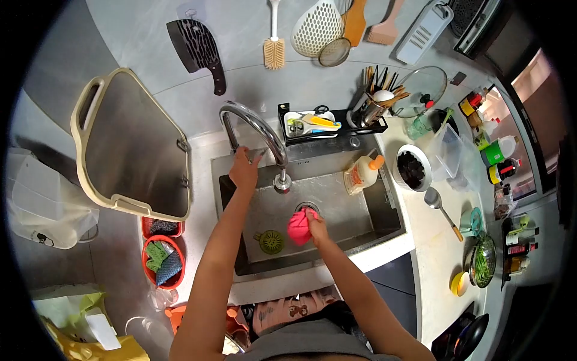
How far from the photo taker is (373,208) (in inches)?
33.89

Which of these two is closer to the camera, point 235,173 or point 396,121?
point 235,173

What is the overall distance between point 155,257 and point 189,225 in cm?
17.3

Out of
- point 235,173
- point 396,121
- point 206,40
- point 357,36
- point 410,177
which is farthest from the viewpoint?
point 396,121

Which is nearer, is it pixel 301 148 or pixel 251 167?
pixel 251 167

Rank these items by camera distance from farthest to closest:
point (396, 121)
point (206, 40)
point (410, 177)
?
1. point (396, 121)
2. point (410, 177)
3. point (206, 40)

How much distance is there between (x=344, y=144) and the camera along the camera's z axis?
0.716m

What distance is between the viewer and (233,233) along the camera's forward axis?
39.7cm

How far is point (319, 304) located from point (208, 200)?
1.585ft

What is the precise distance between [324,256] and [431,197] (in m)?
0.674

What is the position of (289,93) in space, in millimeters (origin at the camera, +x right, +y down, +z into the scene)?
(4, -283, 547)

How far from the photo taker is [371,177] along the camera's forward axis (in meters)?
0.664

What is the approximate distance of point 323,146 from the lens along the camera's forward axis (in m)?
0.702

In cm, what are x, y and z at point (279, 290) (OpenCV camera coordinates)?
(-2.8, 35.5, 53.4)

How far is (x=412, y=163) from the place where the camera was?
0.644 m

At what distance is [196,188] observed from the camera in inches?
23.67

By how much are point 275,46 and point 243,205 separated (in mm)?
385

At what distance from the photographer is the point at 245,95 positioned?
500 millimetres

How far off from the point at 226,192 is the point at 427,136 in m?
0.959

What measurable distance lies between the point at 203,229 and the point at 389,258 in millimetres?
675

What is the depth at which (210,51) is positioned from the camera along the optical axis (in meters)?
0.303

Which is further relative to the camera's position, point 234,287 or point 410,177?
point 410,177

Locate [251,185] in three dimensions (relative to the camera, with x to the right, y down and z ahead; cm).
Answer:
(-9.8, 0.9, 48.4)
